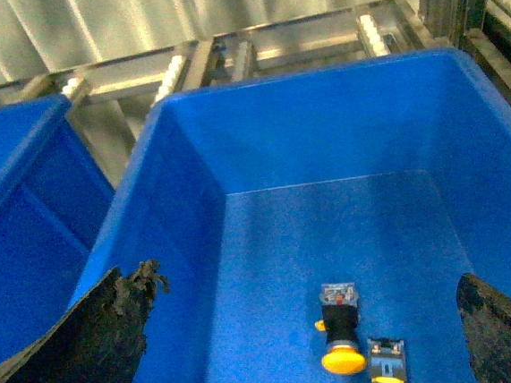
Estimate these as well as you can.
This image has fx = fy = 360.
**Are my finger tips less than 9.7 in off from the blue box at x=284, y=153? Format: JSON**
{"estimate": false}

